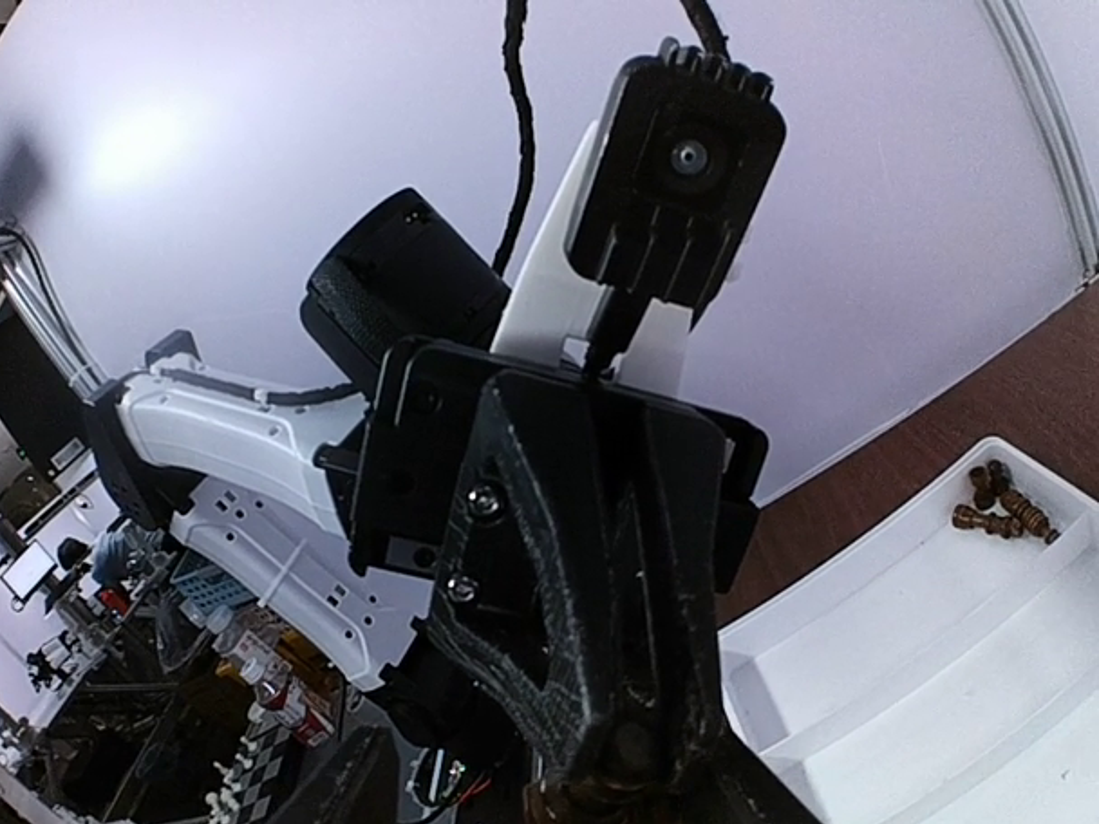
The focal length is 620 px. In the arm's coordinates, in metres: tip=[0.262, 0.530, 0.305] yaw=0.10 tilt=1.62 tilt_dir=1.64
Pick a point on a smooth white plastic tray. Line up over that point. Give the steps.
Smooth white plastic tray: at (915, 687)
Going straight down, the gripper lands at: (539, 757)
Offset right in the image ≈ 0.094 m
Offset up in the image ≈ 0.160 m
Image right, in the arm's axes = (cos(yaw), sin(yaw)) = (cos(0.10), sin(0.10)) = (0.995, 0.100)
Image up, in the arm's axes = (-sin(yaw), cos(yaw)) = (-0.100, 0.995)
Move = offset right * image right + offset up * image up = 0.094 * (0.995, 0.100) + 0.160 * (-0.100, 0.995) = (0.078, 0.169) m
Target = tip + move = (0.262, 0.530) + (0.078, 0.169) = (0.340, 0.699) m
Distance to move = sqrt(0.078^2 + 0.169^2) = 0.186 m
Lined up before the move (within 0.02 m)? 0.186 >= 0.02, so no
